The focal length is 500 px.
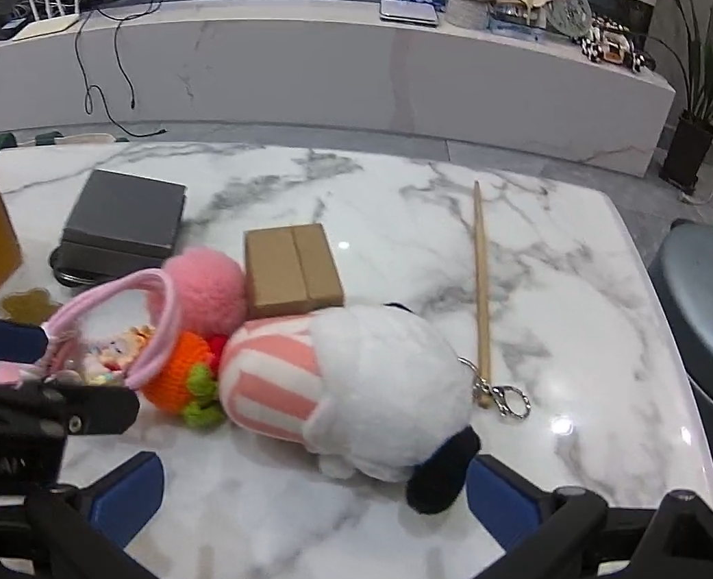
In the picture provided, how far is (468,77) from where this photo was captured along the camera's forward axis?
1218 millimetres

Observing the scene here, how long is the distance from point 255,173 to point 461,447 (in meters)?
0.30

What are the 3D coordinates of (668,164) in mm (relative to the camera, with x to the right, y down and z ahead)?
(969, -407, 1352)

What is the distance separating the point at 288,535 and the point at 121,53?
1.36 metres

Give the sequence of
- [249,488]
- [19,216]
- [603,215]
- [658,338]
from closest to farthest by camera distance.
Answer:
[249,488], [658,338], [19,216], [603,215]

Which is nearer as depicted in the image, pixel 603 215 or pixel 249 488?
pixel 249 488

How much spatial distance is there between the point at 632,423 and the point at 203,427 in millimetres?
248

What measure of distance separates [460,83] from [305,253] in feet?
3.72

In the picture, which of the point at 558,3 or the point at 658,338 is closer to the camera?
the point at 658,338

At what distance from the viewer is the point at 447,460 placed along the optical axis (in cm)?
19.7

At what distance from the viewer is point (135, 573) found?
0.06 m

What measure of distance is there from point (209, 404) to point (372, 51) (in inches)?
45.44

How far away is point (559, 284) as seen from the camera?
0.35 m

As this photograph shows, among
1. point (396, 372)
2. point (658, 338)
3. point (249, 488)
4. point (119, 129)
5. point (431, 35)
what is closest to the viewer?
point (396, 372)

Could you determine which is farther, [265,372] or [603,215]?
[603,215]

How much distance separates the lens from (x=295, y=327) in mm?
216

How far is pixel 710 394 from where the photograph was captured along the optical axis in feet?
1.14

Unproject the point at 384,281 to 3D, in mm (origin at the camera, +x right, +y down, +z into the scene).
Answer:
(18, -5, 337)

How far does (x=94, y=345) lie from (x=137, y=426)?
0.06m

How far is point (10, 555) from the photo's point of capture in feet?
0.22

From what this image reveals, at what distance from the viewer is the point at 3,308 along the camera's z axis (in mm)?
277

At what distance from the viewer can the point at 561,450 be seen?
25.6cm

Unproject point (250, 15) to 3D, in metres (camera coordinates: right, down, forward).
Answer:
(-0.255, -0.708, 1.165)
